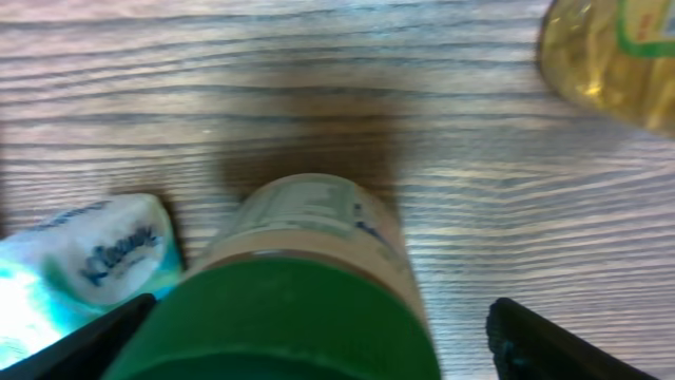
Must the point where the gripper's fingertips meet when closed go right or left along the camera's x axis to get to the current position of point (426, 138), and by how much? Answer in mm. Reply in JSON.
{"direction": "right", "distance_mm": 32}

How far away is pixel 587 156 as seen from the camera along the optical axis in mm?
118

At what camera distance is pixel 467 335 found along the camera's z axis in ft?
0.473

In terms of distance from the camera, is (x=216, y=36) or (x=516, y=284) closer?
(x=216, y=36)

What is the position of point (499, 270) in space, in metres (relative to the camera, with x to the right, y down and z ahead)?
(0.065, 0.032, 0.134)

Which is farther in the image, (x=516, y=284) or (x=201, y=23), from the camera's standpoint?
(x=516, y=284)

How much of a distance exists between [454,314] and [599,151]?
8.1 centimetres

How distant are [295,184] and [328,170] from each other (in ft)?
0.053

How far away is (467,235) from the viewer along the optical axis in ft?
0.426

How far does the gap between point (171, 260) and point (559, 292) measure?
152mm

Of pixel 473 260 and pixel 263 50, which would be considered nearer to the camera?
pixel 263 50

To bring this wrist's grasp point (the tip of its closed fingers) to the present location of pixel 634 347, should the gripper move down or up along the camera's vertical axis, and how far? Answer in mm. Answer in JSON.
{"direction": "down", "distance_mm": 32}

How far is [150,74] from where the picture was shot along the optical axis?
4.57 inches

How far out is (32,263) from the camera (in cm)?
8.3

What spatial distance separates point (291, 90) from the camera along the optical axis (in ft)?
0.379

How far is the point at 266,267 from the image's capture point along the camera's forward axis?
0.213ft

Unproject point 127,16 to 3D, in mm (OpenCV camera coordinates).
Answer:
(-68, -56, 110)

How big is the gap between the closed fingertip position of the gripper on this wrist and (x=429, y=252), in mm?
54

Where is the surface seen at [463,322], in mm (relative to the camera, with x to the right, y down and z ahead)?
(54, 56, 142)

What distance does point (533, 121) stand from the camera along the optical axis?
0.378 feet

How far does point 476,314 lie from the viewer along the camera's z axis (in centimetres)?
14.1

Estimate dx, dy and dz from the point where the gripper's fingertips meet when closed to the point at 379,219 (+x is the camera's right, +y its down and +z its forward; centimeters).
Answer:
(1.4, -2.5, 1.1)

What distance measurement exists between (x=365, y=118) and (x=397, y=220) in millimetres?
40

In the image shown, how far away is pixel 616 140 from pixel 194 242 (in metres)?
0.158

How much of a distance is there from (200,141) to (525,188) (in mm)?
118
